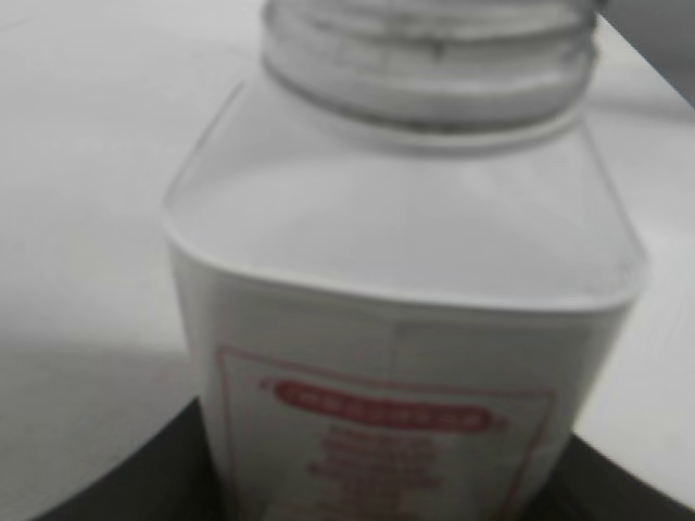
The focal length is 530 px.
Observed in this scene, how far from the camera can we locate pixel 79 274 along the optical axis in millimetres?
170

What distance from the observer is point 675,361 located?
0.177m

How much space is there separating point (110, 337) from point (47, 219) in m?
0.053

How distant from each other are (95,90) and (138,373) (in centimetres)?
13.9

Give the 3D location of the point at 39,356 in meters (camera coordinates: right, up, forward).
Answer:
(-0.087, -0.031, 0.150)

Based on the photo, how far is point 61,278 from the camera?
168mm

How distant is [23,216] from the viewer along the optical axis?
0.180 metres

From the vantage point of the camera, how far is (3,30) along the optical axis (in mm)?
243

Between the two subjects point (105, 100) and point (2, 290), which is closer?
point (2, 290)

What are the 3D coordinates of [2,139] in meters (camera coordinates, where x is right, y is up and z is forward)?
(-0.129, 0.039, 0.200)

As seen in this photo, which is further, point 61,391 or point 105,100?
point 105,100

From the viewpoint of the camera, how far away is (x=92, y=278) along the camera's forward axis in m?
0.170

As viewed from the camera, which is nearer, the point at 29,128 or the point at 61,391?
the point at 61,391

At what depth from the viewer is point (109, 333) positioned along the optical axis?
0.521ft

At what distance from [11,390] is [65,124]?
114mm

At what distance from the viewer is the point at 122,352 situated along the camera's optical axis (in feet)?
0.511

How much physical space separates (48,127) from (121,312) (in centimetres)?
9.4
